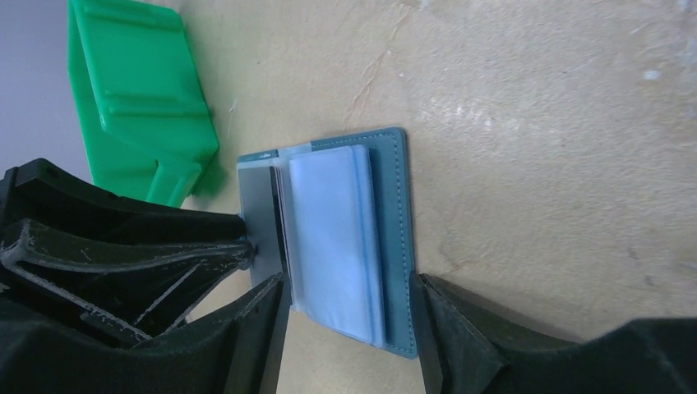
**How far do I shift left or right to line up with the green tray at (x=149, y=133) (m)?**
0.148 m to the left

